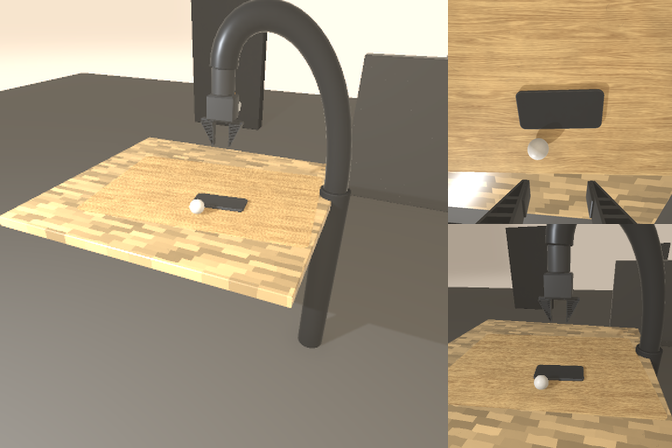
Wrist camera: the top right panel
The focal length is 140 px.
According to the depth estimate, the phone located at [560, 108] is 24.8 cm from the camera.
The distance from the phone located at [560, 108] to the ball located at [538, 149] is 8.0 cm.
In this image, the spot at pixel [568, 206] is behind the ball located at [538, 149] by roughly 11.1 cm.
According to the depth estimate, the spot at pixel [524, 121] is 25.9 cm from the camera.
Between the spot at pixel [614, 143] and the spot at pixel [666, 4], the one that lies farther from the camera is the spot at pixel [614, 143].
